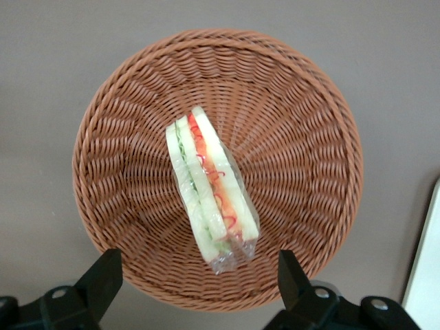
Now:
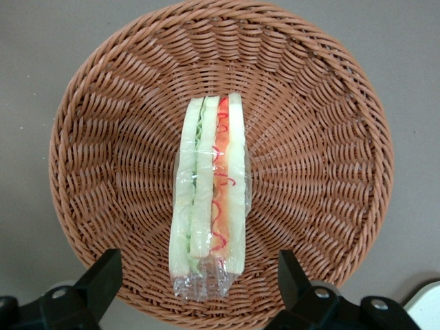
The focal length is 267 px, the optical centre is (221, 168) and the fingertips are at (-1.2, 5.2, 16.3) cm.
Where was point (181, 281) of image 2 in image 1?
[216, 262]
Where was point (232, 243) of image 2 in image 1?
[240, 217]
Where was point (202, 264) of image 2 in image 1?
[226, 243]
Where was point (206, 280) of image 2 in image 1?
[234, 254]
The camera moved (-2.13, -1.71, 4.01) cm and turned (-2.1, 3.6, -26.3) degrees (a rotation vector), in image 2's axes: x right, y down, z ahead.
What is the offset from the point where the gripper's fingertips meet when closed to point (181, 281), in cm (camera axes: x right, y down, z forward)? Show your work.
Same point in image 1: (216, 262)
Lens distortion: small
With the camera's turn undone = (216, 262) rotated by (2.1, -3.6, 26.3) degrees = (161, 237)
Shift in y = 237 − 281 = -44 px
Pixels from centre = 237 − 168 = 69 px
Depth = (focal length × move down − pixels from centre × move ahead) / shift = (267 × (-1.71) − 69 × 4.01) / (-44) = (-456.57 − 276.69) / (-44) = -733.26 / (-44) = 16.7 cm
Right of the camera = (x − centre x) × depth / focal length = (181 − 221) × 16.7 / 267 = -2.5 cm
Down from the camera = (y − centre y) × depth / focal length = (281 − 168) × 16.7 / 267 = 7.1 cm
From the fingertips = (right, down, depth) − fingertips = (-2.5, 7.1, 16.7) − (-1.2, 5.2, 16.3) = (-1.3, 1.9, 0.4) cm
Is that point where the fingertips would close? no
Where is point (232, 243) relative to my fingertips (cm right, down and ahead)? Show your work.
Same point in image 1: (240, 217)
Lens distortion: small
With the camera's turn undone = (240, 217) rotated by (2.1, -3.6, 26.3) degrees = (202, 207)
Shift in y = 207 − 243 = -36 px
Pixels from centre = 207 − 168 = 39 px
Depth = (focal length × move down − pixels from centre × move ahead) / shift = (267 × (-1.71) − 39 × 4.01) / (-36) = (-456.57 − 156.39) / (-36) = -612.96 / (-36) = 17.0 cm
Right of the camera = (x − centre x) × depth / focal length = (232 − 221) × 17.0 / 267 = 0.7 cm
Down from the camera = (y − centre y) × depth / focal length = (243 − 168) × 17.0 / 267 = 4.8 cm
From the fingertips = (right, down, depth) − fingertips = (0.7, 4.8, 17.0) − (-1.2, 5.2, 16.3) = (1.9, -0.4, 0.7) cm
Is that point where the fingertips would close? maybe
